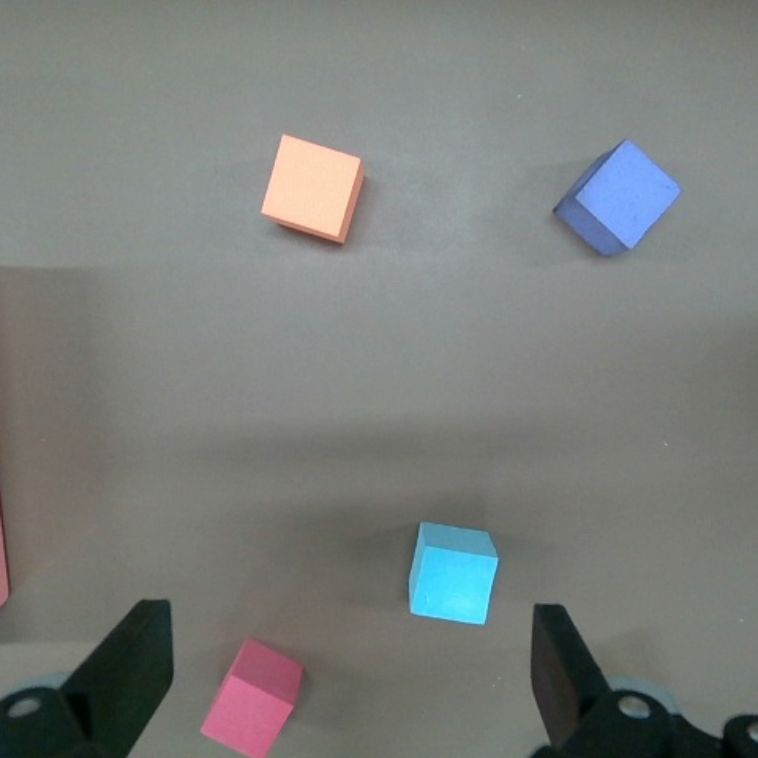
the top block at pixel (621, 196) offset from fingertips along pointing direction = 30.3 centimeters.
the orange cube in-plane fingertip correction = 4.6 centimeters left, then 18.5 centimeters up.
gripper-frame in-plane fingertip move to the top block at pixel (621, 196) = 17.8 centimeters right, then 17.6 centimeters up.
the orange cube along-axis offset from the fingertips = 29.5 centimeters.
